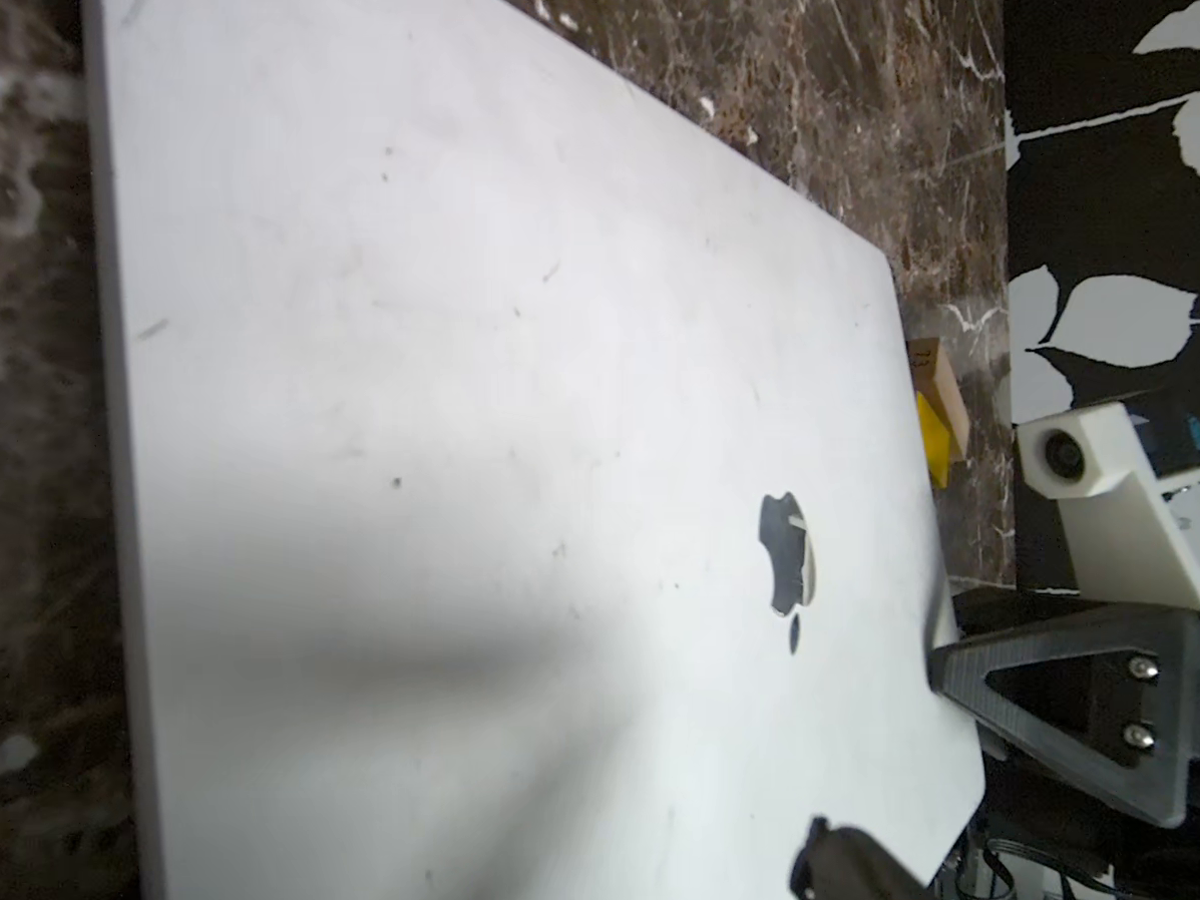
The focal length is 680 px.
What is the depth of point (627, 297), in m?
0.139
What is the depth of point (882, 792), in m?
0.203
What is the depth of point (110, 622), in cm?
8.6
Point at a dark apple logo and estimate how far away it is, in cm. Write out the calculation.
Pixel: (783, 525)
Opposite edges: (778, 498), (799, 628)
Size in pixels = sqrt((799 - 778)^2 + (628 - 498)^2) = 132 px
Actual size ≈ 3.2 cm
Distance = focal length * actual size / size in pixels = 680 * 3.2 / 132 = 16.5 cm
